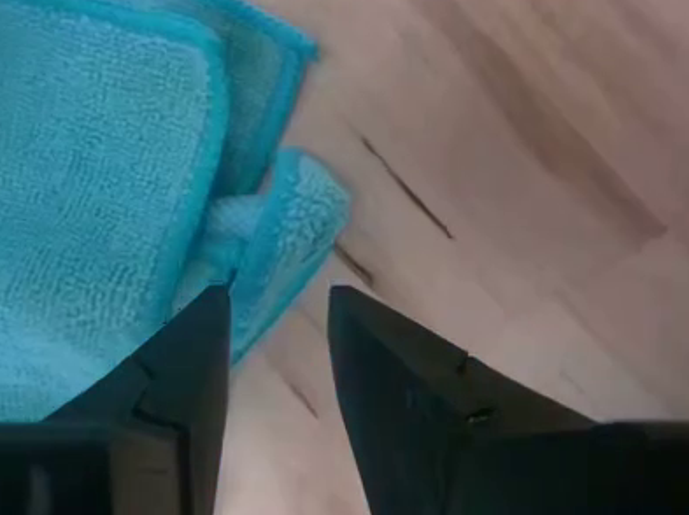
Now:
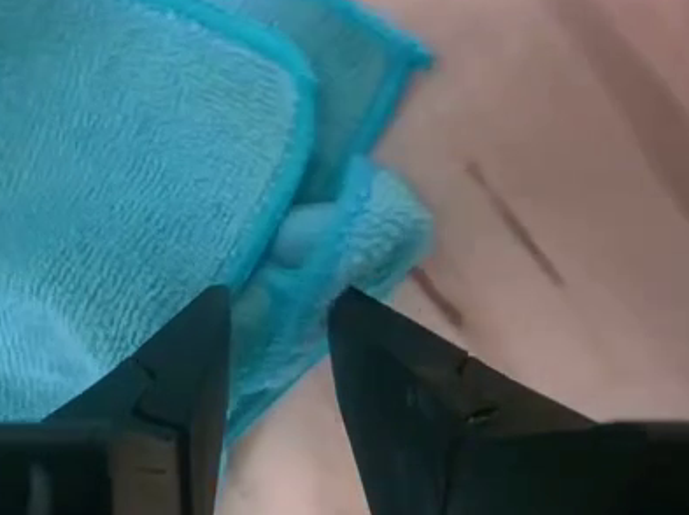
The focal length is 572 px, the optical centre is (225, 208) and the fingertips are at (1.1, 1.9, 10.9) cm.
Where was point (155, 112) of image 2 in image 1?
[84, 111]
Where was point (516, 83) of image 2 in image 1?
[392, 66]
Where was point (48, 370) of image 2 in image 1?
[16, 375]
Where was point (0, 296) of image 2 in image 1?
out of view
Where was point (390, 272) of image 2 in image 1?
[317, 247]
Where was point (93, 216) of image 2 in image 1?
[44, 220]
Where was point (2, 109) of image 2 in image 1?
out of view
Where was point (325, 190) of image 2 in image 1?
[244, 177]
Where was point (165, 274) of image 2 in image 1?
[120, 268]
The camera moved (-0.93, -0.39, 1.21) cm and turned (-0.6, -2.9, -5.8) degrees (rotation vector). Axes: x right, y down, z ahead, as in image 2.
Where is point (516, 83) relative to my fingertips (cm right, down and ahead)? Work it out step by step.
Match in image 1: (392, 66)
Lens distortion: small
Corrected for the turn = (392, 66) rotated by (0.6, 2.9, 5.8) degrees = (439, 77)
Disparity in x = 439 − 516 = -77 px
Pixels from centre = 439 − 225 = 214 px
Depth = (focal length × move right − pixels from centre × move ahead) / disparity = (572 × (-0.93) − 214 × 1.21) / (-77) = (-531.96 − 258.94) / (-77) = -790.9 / (-77) = 10.3 cm
Right of the camera = (x − centre x) × depth / focal length = (516 − 225) × 10.3 / 572 = 5.2 cm
Down from the camera = (y − centre y) × depth / focal length = (83 − 208) × 10.3 / 572 = -2.3 cm
Offset = (right, down, depth) − fingertips = (5.2, -2.3, 10.3) − (1.1, 1.9, 10.9) = (4.1, -4.2, -0.6) cm
If I closed now, would that point be between the fingertips? no
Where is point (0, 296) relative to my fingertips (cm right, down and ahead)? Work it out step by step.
Match in image 1: out of view, so can't triangulate
Depth by eye ≈ 12.9 cm
Right of the camera = (x − centre x) × depth / focal length = (0 − 225) × 12.9 / 572 = -5.1 cm
Down from the camera = (y − centre y) × depth / focal length = (296 − 208) × 12.9 / 572 = 2.0 cm
Offset = (right, down, depth) − fingertips = (-5.1, 2.0, 12.9) − (1.1, 1.9, 10.9) = (-6.2, 0.1, 2.0) cm
If I closed now, would that point be between the fingertips? no
